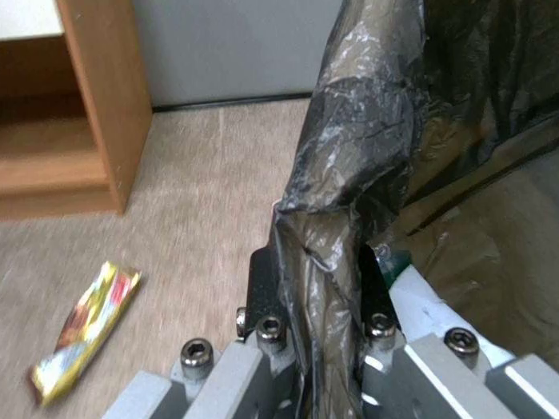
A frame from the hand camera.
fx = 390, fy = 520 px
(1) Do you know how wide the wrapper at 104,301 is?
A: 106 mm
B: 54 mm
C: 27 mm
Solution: B: 54 mm
